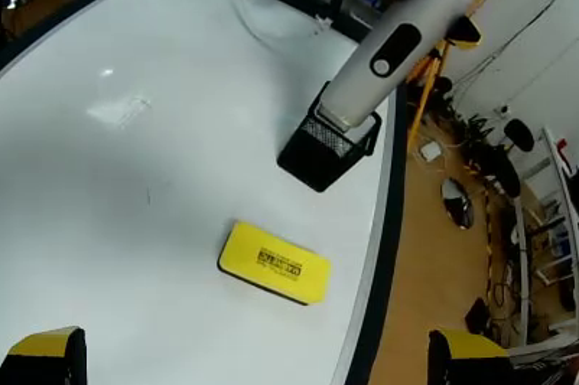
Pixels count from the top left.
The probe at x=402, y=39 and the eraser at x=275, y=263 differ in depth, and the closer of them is the probe.
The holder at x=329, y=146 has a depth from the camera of 32 cm.
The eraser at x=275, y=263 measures 5 cm across.
